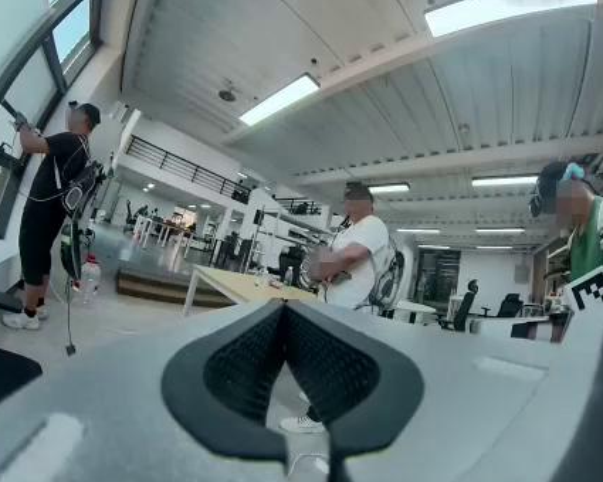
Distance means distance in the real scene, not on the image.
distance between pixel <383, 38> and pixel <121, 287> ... 3.9 metres
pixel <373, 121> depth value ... 2.3 metres
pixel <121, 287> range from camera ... 2.2 metres
